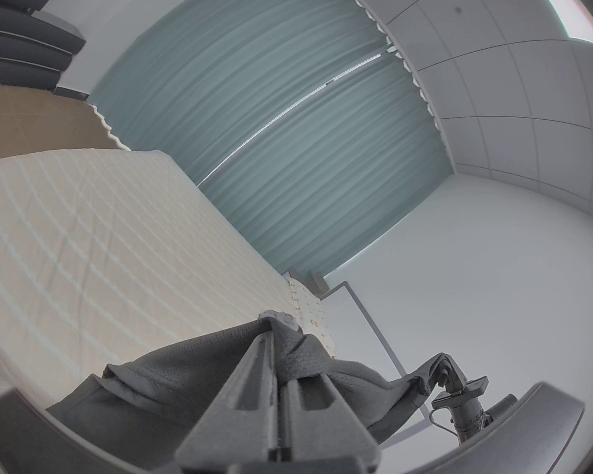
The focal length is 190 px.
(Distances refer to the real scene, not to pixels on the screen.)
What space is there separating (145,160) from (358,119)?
181.2cm

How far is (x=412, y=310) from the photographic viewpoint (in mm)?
1303

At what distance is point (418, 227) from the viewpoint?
189.3 centimetres

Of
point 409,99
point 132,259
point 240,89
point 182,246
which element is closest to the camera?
point 132,259

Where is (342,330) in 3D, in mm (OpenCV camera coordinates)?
(405, 801, 1521)

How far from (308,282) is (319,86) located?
2.035 m

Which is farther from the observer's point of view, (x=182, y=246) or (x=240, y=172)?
(x=240, y=172)

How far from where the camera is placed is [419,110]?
66.87 inches

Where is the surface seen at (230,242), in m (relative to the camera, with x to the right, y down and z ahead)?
(-0.444, 0.040, 1.232)

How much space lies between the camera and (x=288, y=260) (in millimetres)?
2090

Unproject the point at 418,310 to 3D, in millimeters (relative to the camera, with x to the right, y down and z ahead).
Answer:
(935, 555, 1267)

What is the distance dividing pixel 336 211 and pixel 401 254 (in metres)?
0.800

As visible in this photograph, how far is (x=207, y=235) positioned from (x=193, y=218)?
0.129 m

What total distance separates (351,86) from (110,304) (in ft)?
7.325

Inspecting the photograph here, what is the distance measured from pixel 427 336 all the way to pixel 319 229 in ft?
4.507

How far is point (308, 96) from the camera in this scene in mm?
1482

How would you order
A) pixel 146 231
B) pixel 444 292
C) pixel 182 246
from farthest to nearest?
pixel 444 292 > pixel 182 246 > pixel 146 231

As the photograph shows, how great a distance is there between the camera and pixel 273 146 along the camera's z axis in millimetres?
1606

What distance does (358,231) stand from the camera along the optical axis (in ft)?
6.939

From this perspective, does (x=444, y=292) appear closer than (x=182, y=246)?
No

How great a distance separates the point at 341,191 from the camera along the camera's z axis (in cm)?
189.6

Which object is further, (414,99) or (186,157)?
(414,99)

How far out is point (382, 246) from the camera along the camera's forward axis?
2.038 m
